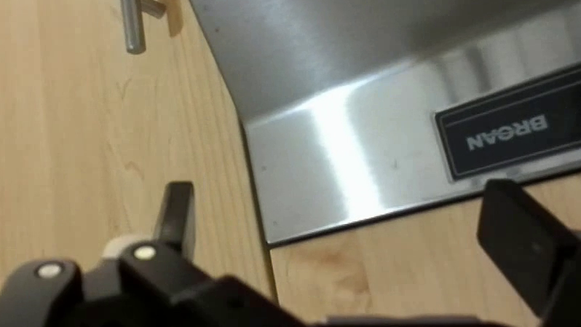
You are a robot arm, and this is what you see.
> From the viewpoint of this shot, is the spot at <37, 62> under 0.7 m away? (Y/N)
Y
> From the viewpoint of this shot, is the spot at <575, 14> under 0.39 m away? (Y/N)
Y
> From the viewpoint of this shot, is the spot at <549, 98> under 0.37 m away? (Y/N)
Y
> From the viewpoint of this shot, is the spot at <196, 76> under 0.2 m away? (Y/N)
N
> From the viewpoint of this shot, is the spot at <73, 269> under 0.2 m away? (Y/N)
Y
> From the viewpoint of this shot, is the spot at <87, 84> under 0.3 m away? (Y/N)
N
